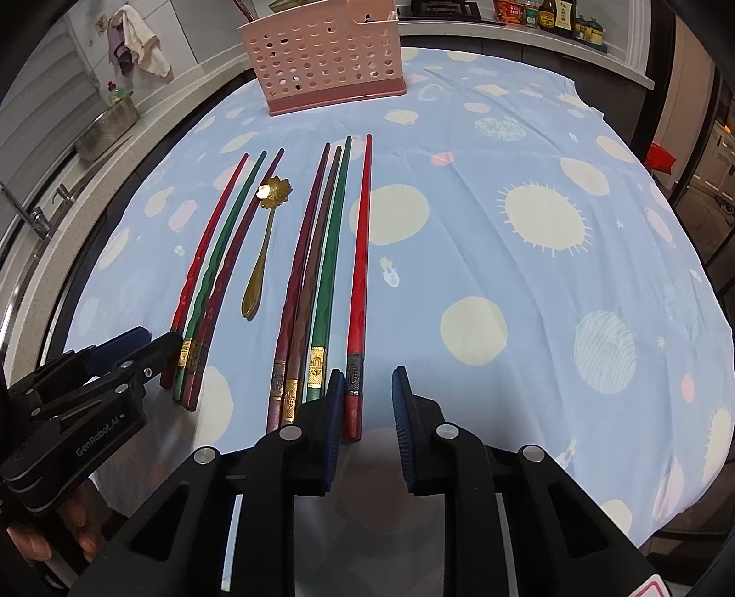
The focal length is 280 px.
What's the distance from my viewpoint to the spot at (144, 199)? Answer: Approximately 0.27 meters.
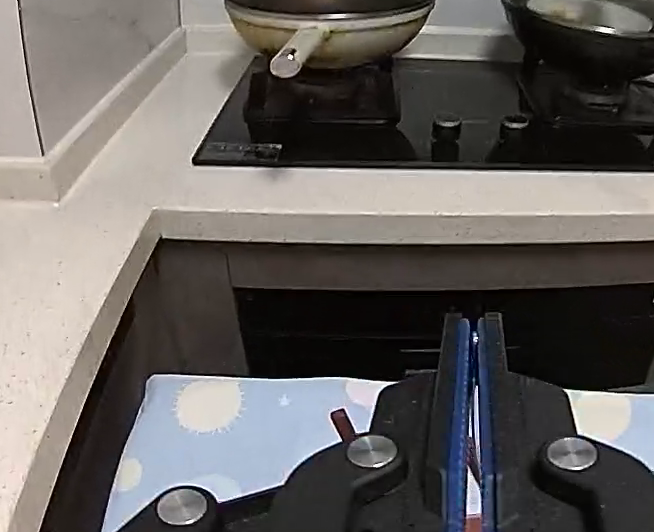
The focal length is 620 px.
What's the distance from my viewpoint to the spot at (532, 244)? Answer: Approximately 0.70 meters.
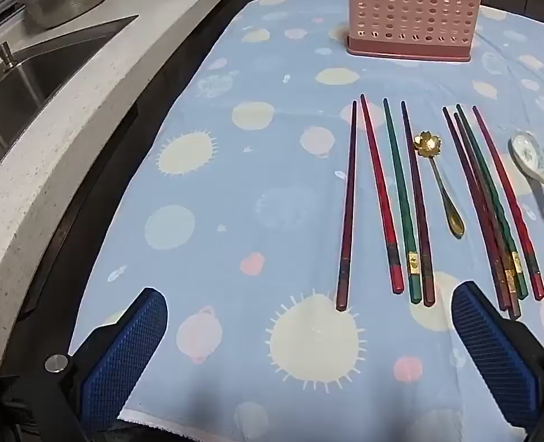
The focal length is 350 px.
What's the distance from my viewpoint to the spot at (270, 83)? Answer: Approximately 0.41 meters.
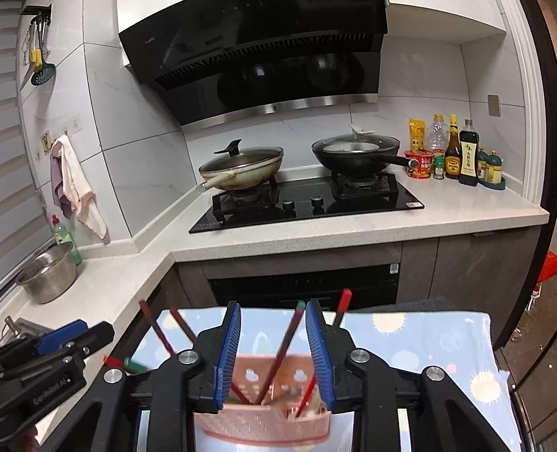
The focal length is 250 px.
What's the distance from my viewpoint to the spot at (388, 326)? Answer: Approximately 0.41 meters.
